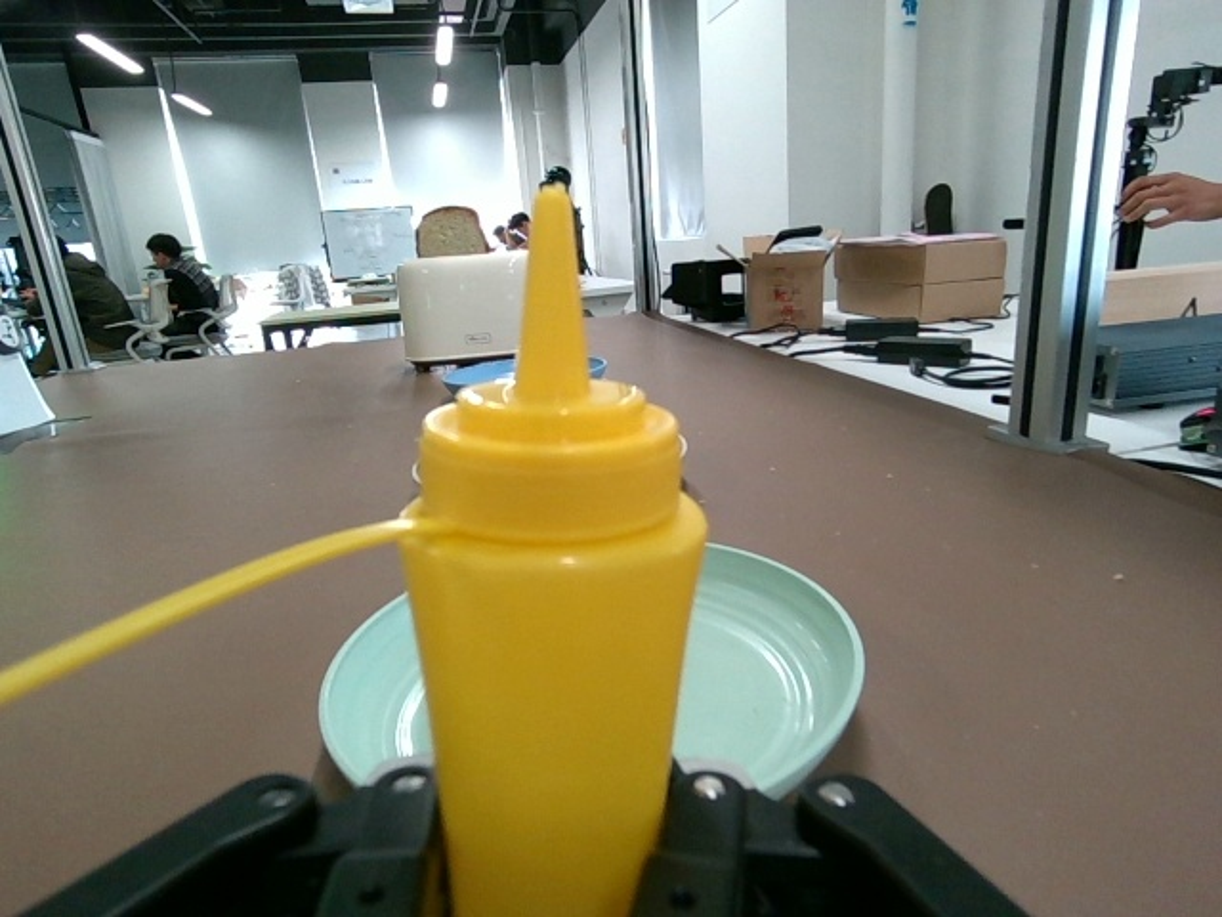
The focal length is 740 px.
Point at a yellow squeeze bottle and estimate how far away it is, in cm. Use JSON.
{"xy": [554, 564], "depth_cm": 8.2}
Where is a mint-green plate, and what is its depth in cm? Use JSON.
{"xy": [774, 667], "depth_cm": 28.4}
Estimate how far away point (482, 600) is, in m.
0.084
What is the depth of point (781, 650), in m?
0.292
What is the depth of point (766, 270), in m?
1.300
